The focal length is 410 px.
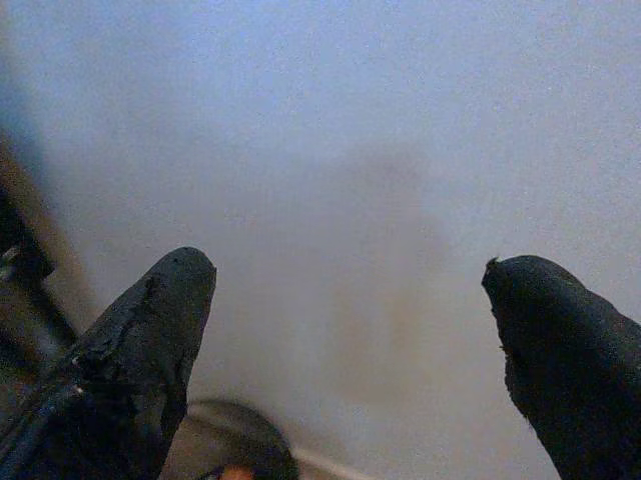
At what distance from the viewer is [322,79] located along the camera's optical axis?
244 mm

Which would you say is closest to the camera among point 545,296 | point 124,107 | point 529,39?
point 545,296

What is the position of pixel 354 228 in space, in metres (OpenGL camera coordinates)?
(0.025, 0.006, -0.311)

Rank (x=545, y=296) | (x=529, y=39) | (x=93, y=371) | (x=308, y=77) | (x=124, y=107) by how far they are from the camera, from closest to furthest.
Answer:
(x=93, y=371) < (x=545, y=296) < (x=529, y=39) < (x=308, y=77) < (x=124, y=107)

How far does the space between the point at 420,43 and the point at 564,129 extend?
90 mm

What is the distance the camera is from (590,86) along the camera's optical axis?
0.654ft

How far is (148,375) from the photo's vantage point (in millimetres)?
65

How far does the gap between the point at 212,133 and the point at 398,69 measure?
0.14 m

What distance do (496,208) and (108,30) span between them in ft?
0.93

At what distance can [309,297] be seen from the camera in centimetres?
38.5

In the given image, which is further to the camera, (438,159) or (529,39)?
(438,159)

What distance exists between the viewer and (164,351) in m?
0.07

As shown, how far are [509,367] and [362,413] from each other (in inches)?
17.74

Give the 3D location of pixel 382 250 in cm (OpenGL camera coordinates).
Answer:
(4.7, -1.1, -31.4)

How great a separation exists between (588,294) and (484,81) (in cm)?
16.9

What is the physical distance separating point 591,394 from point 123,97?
0.33 meters

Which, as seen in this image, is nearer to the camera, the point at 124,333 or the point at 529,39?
the point at 124,333

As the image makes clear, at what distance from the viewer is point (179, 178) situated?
1.123 ft

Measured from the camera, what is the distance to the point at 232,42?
0.815ft

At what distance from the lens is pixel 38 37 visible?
29.6cm

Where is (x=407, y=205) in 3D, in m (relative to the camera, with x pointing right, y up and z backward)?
(0.059, 0.021, -0.280)

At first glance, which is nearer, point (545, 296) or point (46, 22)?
point (545, 296)

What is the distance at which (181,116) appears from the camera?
29.8 centimetres
